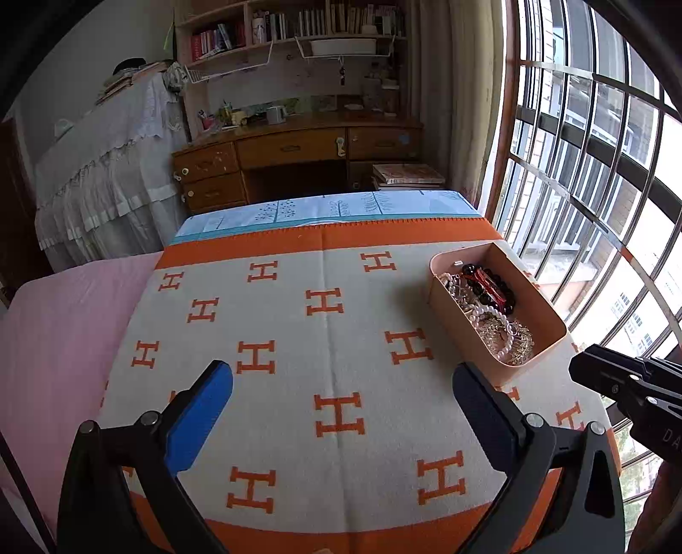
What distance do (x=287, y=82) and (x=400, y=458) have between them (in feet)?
5.69

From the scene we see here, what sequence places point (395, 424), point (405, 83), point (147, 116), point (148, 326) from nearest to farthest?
point (395, 424)
point (148, 326)
point (147, 116)
point (405, 83)

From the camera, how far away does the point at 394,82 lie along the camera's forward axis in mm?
1106

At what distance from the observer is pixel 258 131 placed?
982 mm

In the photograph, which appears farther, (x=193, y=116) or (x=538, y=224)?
(x=193, y=116)

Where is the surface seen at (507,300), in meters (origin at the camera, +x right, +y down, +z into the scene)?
(0.227, 0.015, 0.304)

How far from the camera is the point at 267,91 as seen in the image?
1203mm

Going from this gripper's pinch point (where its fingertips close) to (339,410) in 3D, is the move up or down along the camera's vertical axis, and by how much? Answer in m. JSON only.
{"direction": "down", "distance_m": 0.083}

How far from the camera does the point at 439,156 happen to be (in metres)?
0.95

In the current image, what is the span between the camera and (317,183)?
129.3 cm

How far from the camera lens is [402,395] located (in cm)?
24.3

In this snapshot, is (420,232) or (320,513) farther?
(420,232)

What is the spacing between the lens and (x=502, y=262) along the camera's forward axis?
0.33 meters

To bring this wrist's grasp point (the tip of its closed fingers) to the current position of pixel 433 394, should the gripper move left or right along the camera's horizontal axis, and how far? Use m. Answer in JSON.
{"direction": "right", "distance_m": 0.096}

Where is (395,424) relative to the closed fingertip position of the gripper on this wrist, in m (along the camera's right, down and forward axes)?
(0.053, 0.094, 0.093)

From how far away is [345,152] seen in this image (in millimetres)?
1049

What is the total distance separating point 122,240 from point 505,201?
1948mm

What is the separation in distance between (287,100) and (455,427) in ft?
5.60

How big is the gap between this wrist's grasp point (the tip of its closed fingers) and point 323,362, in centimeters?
15.4

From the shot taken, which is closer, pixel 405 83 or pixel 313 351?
pixel 313 351

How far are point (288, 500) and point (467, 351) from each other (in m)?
0.23

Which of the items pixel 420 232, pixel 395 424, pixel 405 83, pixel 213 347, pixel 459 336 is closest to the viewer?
pixel 395 424

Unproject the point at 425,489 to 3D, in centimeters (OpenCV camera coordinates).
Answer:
(7.6, 17.8, 17.4)

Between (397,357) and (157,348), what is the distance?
0.32m

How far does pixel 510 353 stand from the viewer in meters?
0.25

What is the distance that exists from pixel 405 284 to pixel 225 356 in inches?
9.91

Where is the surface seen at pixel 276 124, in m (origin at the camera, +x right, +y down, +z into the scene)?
(-0.297, -0.780, 1.042)
